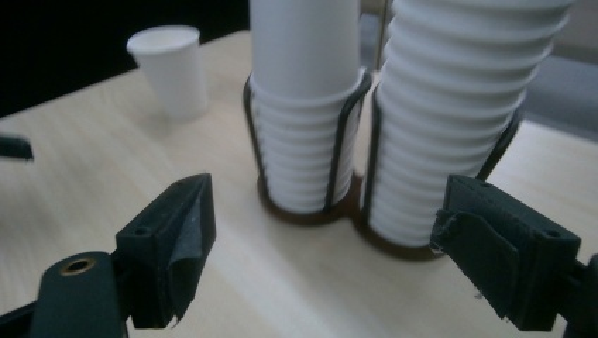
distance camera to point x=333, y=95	218 millimeters.
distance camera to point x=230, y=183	348 millimeters.
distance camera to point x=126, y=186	352 millimeters.
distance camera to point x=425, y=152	201 millimeters.
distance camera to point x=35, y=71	588 millimeters.
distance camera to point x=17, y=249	293 millimeters.
